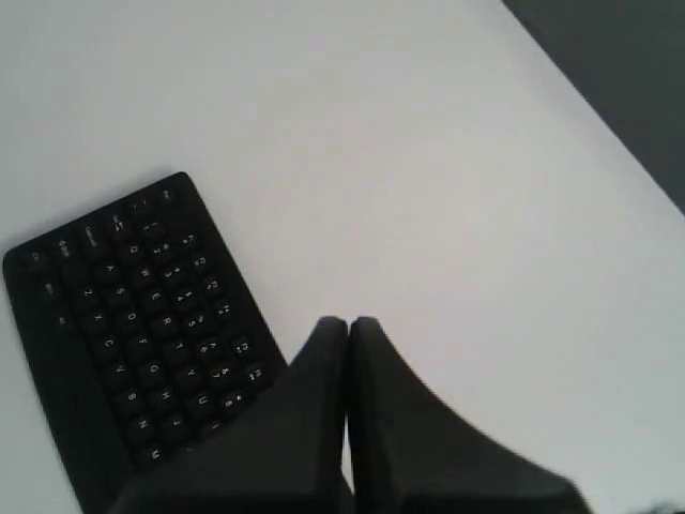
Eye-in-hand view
Where along the depth axis is point column 605, row 268, counting from the camera? Answer in a sentence.
Answer: Point column 605, row 268 lies at roughly 39.0 cm from the camera.
What distance is point column 416, row 57 from the camera at? Answer in a sentence.
Answer: The distance from the camera to point column 416, row 57 comes out to 44.2 cm.
Report the depth value at point column 77, row 395. Answer in a sentence.
Answer: From the viewpoint of this photo, point column 77, row 395 is 33.2 cm away.
Depth-wise, point column 161, row 263 or point column 451, row 447: which comes first? Answer in a sentence.
Answer: Between point column 161, row 263 and point column 451, row 447, the one closer to the camera is point column 451, row 447.
What's the straight distance from point column 77, row 395 over to point column 24, row 473? Answer in a sentence.
Answer: The vector from point column 77, row 395 to point column 24, row 473 has a length of 5.8 cm.
What is the distance between the camera and point column 24, row 473? Answer in a sentence.
Answer: The distance from the camera to point column 24, row 473 comes out to 32.9 cm.
Where along the depth axis is point column 499, row 339, counting from the camera? Answer in a sentence.
Answer: Point column 499, row 339 sits 36.9 cm from the camera.
